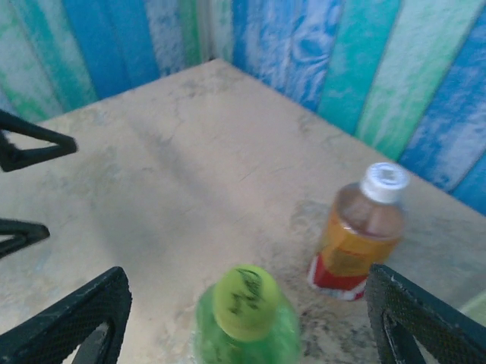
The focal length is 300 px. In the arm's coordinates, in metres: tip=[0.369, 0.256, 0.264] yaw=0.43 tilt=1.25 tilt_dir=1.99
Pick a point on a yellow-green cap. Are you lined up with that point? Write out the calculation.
Yellow-green cap: pixel (243, 303)
Where the gripper would land if lowered straight down: (246, 328)
Error right in the picture ≈ -0.002 m
Error up in the picture ≈ 0.010 m
Picture right, in the arm's axes = (cos(yaw), sin(yaw)) = (cos(0.43), sin(0.43)) = (0.909, 0.417)
Picture up, in the arm's axes = (-sin(yaw), cos(yaw)) = (-0.417, 0.909)
Move = error right × picture right + error up × picture up = -0.002 × (0.909, 0.417) + 0.010 × (-0.417, 0.909) = (-0.006, 0.008) m
Target = tip + move = (0.369, 0.256) + (-0.006, 0.008) = (0.363, 0.264) m
Length of the move = √((-0.006)² + 0.008²) = 0.010 m
Lined up (within 0.02 m)? 0.010 < 0.02, so yes
